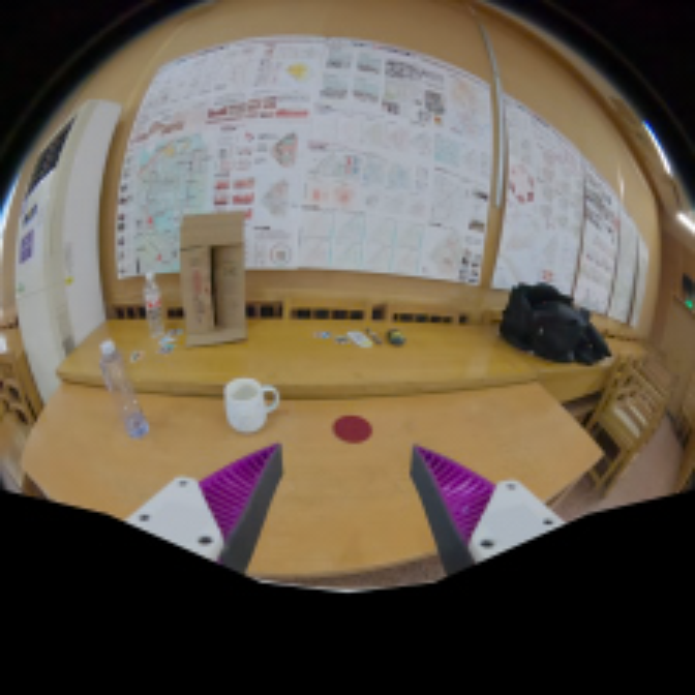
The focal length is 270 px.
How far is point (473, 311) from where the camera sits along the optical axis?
1237mm

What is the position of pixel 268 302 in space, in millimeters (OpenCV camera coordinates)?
(-320, -178, 1054)

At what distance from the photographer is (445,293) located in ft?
3.83

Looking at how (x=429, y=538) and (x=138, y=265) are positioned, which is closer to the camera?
(x=429, y=538)

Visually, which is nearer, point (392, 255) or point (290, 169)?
point (290, 169)

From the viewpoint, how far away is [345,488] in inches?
18.05

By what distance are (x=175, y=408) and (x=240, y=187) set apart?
781 mm

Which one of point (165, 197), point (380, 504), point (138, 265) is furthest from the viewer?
point (138, 265)

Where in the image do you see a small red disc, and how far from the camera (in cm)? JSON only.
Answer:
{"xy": [352, 429], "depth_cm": 60.5}

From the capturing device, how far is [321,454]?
0.53 metres

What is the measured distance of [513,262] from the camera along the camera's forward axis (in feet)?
3.76

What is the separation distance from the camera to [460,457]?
542 millimetres

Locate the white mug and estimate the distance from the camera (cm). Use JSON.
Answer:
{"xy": [252, 404], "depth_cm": 51.5}

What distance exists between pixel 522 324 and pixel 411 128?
93.1 centimetres

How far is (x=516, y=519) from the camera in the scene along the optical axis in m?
0.07

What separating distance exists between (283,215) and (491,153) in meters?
1.00

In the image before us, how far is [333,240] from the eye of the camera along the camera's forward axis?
38.44 inches

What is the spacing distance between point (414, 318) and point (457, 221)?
1.563ft

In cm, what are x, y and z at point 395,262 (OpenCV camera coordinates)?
(19.3, -34.3, 105.6)

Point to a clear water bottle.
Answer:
(122,386)

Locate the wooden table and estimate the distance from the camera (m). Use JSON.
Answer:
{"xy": [342, 466], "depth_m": 0.506}
